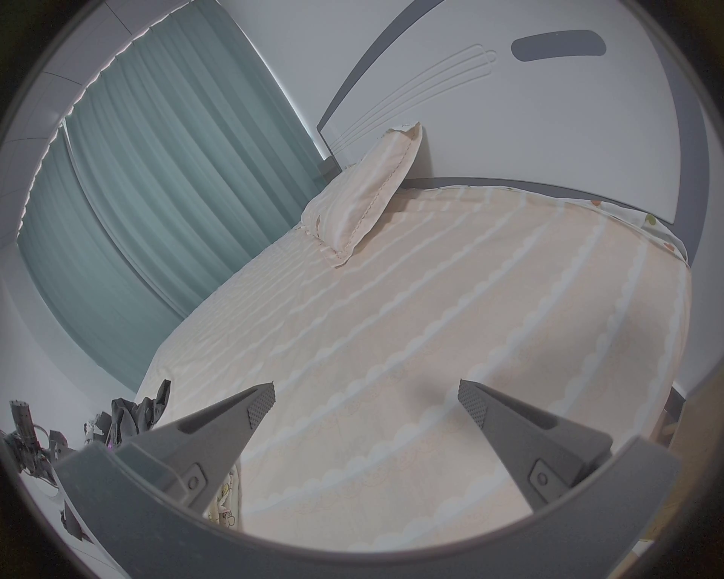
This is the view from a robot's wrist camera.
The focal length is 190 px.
- Please report the distance between the lens and the surface at (378, 451). [cm]
- 15.2 centimetres
- what's the gap in depth from the surface at (357, 143) to the surface at (256, 168)
[cm]
- 46.2 centimetres
- Work out which of the surface at (269, 426) and the surface at (412, 236) is closer to the camera.
- the surface at (269, 426)
